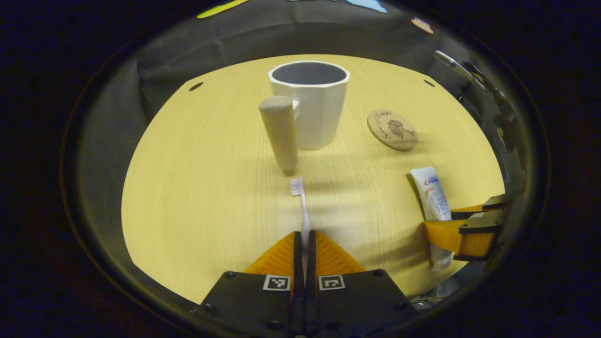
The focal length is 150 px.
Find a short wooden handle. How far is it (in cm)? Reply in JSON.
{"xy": [276, 106], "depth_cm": 8.9}
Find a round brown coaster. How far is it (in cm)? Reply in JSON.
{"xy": [393, 129], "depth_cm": 20.5}
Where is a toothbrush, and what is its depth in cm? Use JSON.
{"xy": [297, 189], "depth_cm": 17.4}
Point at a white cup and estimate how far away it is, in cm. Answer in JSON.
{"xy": [312, 81], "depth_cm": 16.5}
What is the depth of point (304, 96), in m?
0.116
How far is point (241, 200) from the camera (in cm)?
17.3
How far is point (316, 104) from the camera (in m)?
0.126
